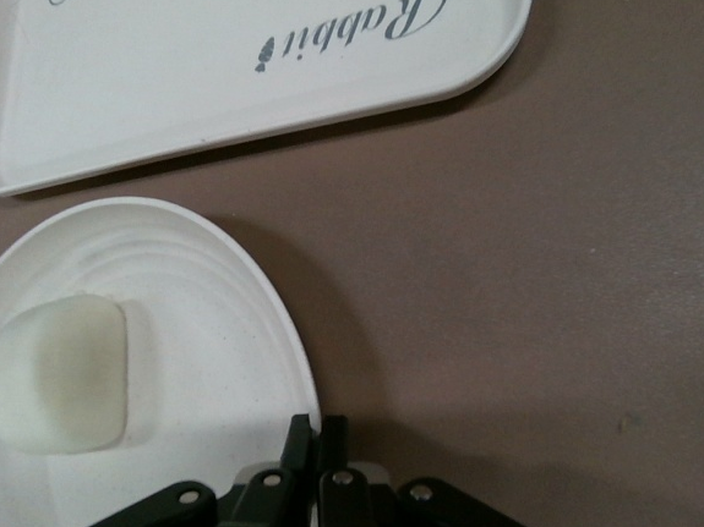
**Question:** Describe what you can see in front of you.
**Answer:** A round white plate with a pale, rounded, squarish object on it sits on a brown surface. Above it is part of a white tray with dark lettering, seen upside down. The black fingers of the gripper are at the bottom of the view, by the edge of the plate.

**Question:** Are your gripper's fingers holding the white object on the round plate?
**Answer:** No, they aren't.

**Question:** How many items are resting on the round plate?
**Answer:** There is one item on the round plate.

**Question:** which one is more distant the spot at pixel (483, 395) or the spot at pixel (18, 75)
Format: JSON
**Answer:** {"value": "spot at pixel (18, 75)"}

